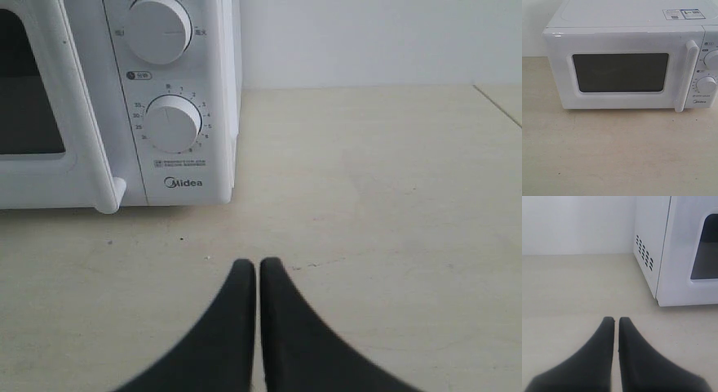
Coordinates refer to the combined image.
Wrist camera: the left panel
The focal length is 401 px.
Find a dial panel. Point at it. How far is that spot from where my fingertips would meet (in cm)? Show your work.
Where the fingertips would meet: pixel (257, 285), depth ≈ 12.0 cm
Dial panel: pixel (192, 170), depth ≈ 36.5 cm
Forward = object depth - fingertip depth = 36.5 - 12.0 = 24.5 cm
Right of the fingertips ≈ -6.1 cm
Down from the fingertips ≈ -4.0 cm
Total distance = √(forward² + right² + down²) = √(24.5² + (-6.1)² + (-4.0)²) = 25.6 cm
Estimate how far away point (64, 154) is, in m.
0.365
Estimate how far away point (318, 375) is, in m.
0.063
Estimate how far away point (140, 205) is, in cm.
39.0
